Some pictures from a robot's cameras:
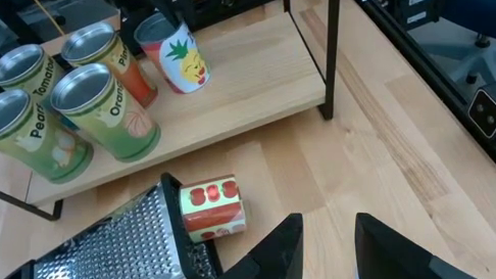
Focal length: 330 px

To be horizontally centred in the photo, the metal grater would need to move right.
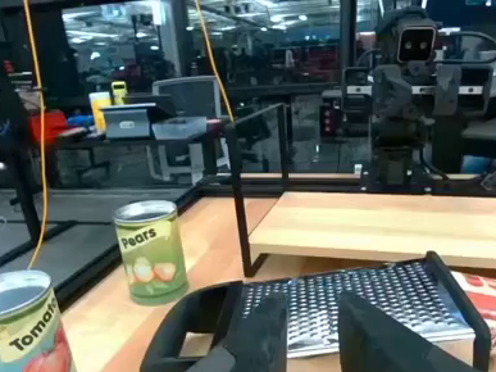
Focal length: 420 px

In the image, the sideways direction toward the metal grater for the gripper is right.
